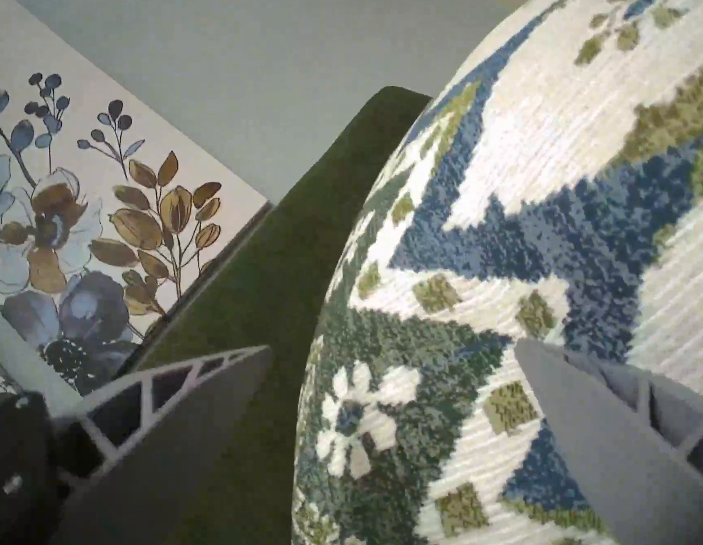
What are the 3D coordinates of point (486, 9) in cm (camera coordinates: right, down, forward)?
(50.4, -100.7, 135.6)

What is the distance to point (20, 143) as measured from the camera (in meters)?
0.923

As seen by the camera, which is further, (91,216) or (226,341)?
(91,216)

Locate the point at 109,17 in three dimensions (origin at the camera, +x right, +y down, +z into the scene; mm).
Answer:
(-751, -760, 1076)

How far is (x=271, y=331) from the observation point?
22.07 inches

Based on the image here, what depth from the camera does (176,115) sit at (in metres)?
1.039

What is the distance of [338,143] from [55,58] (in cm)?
92.6

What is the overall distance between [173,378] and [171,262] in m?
0.931

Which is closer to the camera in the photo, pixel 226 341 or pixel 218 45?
pixel 226 341

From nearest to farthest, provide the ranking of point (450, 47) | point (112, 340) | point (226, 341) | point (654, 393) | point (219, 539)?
point (654, 393)
point (219, 539)
point (226, 341)
point (112, 340)
point (450, 47)

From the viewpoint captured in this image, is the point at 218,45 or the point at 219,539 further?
the point at 218,45

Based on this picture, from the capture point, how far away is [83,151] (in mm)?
950

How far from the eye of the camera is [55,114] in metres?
0.955

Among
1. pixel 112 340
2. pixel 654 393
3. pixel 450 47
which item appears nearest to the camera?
pixel 654 393

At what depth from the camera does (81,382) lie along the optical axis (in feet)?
2.759

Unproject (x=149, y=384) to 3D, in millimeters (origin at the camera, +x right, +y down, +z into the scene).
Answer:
(-40, 22, 80)

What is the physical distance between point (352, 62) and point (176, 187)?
65.2 cm

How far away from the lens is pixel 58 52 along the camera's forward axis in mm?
995

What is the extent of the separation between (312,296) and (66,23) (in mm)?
1227

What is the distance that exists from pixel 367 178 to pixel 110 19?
1.056m

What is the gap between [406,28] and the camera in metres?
1.258

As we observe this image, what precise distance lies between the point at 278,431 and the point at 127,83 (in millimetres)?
1042

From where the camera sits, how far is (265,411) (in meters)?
0.510
